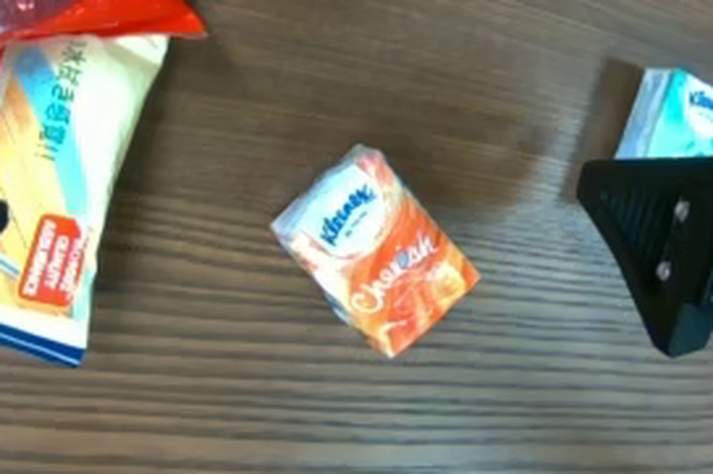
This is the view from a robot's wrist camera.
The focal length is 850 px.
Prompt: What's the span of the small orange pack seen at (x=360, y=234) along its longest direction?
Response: about 0.074 metres

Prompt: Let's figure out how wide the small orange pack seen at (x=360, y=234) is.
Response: about 0.050 metres

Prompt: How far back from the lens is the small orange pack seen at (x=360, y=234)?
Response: about 0.330 metres

